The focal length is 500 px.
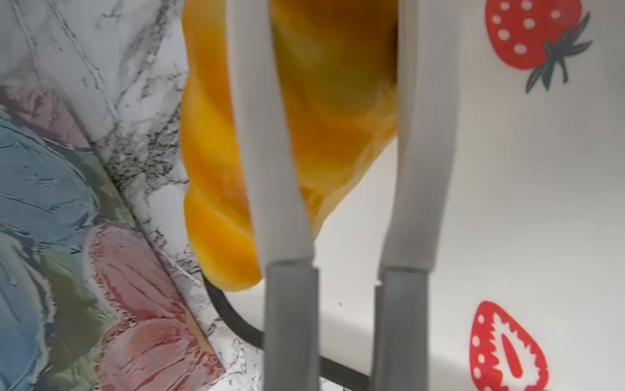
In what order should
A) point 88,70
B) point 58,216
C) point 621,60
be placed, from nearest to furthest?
point 621,60
point 58,216
point 88,70

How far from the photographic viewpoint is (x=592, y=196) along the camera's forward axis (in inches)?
6.78

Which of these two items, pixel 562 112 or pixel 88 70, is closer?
pixel 562 112

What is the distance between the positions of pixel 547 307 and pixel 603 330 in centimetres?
2.0

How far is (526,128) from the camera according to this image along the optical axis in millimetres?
184

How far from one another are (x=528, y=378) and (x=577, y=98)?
0.10 meters

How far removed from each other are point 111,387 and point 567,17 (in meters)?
0.24

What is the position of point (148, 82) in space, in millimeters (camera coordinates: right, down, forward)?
(-94, -60, 303)

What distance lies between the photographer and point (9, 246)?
23.7cm

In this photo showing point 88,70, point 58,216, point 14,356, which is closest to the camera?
point 14,356

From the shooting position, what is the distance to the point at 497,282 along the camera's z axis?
19.0 cm

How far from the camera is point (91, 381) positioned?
0.22 m

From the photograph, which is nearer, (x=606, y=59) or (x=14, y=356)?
(x=606, y=59)

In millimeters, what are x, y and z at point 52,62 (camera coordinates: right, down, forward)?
(-173, -82, 354)

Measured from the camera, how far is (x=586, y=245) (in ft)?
0.57

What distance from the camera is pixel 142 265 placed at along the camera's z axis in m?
0.29

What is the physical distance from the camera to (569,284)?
0.579 feet

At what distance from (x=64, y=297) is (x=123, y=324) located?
1.16 inches

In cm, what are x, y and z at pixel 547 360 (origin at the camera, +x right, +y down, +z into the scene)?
(9.1, 6.0, 18.1)

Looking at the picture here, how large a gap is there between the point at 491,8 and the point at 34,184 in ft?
0.78

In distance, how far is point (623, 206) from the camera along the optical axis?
0.17 metres

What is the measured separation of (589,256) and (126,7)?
0.916 ft
